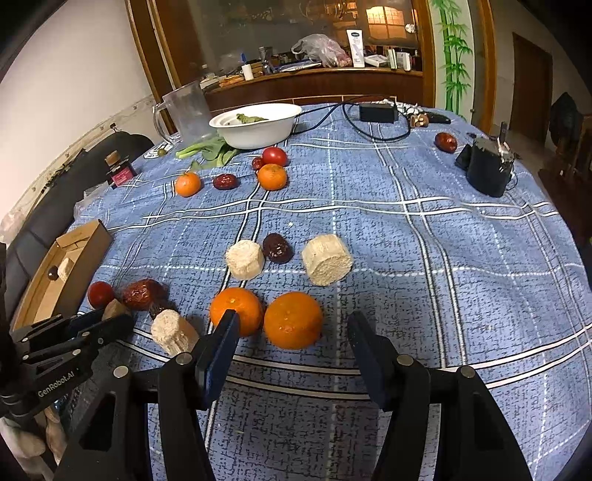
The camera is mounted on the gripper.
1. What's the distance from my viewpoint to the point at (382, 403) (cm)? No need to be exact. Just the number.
6
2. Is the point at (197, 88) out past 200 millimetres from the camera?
yes
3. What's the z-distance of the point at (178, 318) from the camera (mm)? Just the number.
126
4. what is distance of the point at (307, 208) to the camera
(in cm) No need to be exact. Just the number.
21
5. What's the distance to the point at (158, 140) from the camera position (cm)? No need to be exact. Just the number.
129
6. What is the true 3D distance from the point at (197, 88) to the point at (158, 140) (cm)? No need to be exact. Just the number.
135
